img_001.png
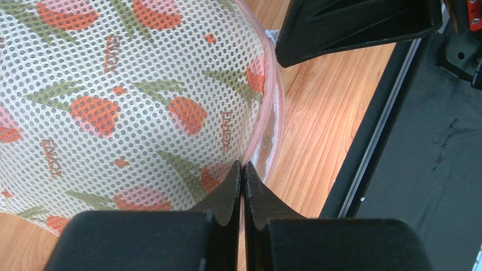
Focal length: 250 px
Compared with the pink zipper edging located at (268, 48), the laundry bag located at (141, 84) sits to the left in the photo.
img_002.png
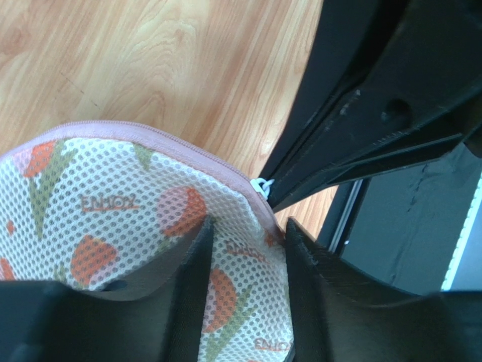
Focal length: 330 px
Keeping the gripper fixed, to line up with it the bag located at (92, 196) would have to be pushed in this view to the right.
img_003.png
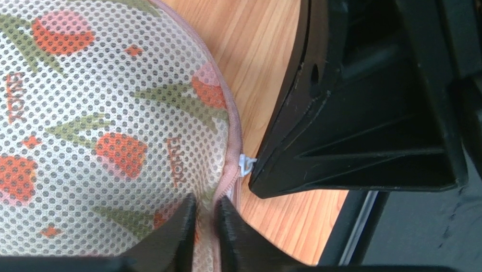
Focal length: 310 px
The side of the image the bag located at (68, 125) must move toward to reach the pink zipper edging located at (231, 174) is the right.
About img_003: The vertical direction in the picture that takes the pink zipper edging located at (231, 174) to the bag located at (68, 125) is up.
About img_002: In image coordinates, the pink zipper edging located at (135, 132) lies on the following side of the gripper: left.
